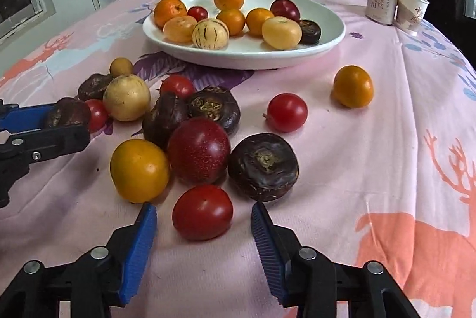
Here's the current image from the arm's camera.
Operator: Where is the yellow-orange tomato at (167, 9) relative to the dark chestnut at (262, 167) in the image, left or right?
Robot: left
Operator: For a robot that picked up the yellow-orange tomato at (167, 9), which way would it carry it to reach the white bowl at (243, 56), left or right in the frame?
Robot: right
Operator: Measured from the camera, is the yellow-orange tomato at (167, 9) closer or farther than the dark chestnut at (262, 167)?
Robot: farther
